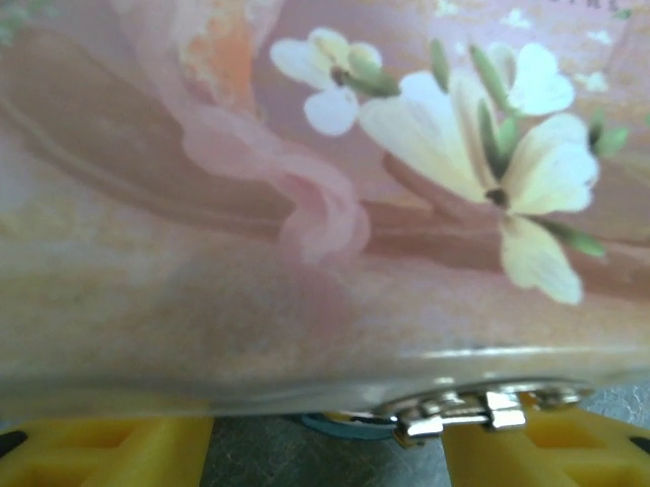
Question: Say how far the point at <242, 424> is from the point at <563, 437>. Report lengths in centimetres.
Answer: 7.3 cm.

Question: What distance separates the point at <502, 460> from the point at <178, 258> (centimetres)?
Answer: 6.0 cm.

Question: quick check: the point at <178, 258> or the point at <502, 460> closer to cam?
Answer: The point at <178, 258>.

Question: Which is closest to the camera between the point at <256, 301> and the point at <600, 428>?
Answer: The point at <256, 301>.

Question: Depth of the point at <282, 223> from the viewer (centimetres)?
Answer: 3.6 cm.

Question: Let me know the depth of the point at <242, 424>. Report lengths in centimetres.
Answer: 10.4 cm.

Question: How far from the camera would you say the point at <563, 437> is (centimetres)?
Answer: 7.0 cm.

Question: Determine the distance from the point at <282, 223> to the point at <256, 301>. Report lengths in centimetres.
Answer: 0.7 cm.

